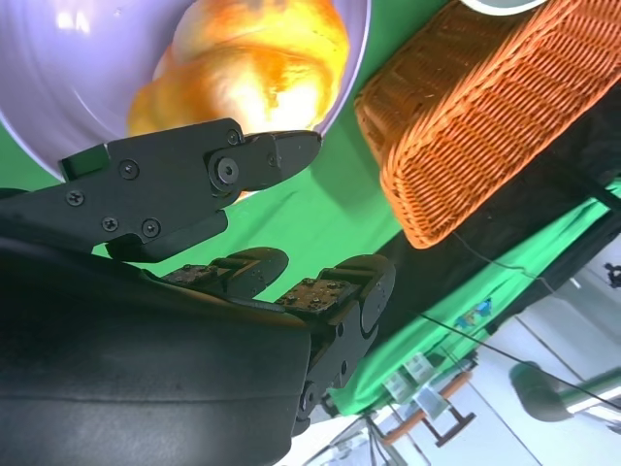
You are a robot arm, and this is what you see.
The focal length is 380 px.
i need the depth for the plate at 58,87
~175 millimeters
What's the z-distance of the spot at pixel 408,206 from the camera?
~290 millimeters
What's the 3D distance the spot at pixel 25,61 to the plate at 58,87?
~17 millimeters
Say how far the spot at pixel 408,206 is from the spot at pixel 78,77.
~223 millimeters
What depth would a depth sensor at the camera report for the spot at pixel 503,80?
~381 millimeters
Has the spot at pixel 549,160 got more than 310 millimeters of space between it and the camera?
yes
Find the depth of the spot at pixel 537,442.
~1539 millimeters
